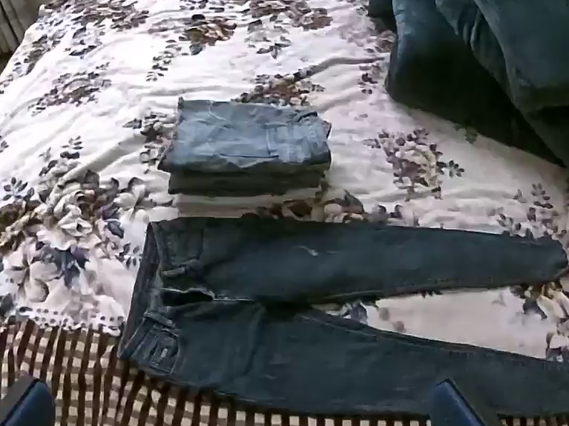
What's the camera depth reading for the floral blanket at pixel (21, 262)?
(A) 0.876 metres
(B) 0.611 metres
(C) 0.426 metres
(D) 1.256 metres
(A)
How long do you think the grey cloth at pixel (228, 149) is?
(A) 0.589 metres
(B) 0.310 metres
(B)
